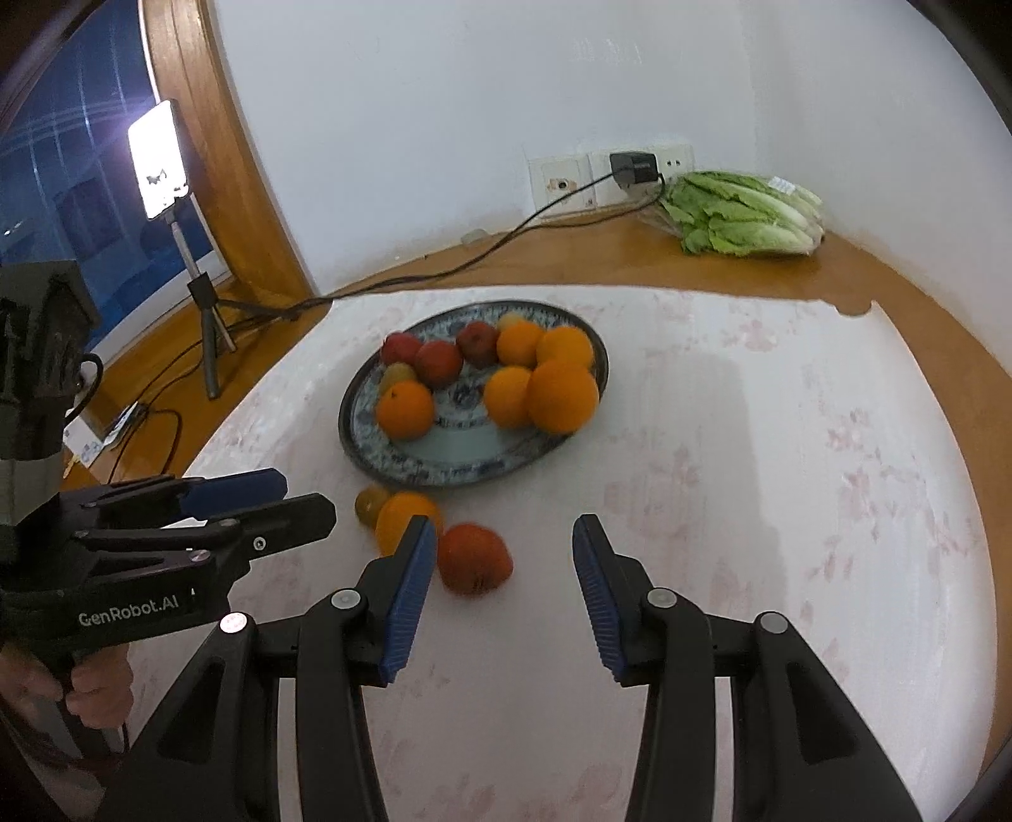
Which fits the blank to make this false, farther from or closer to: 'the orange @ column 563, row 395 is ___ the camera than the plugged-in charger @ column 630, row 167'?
farther from
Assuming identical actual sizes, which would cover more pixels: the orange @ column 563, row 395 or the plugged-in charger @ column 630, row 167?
the orange
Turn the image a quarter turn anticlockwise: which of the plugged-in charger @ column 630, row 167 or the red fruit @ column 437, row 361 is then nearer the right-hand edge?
the red fruit
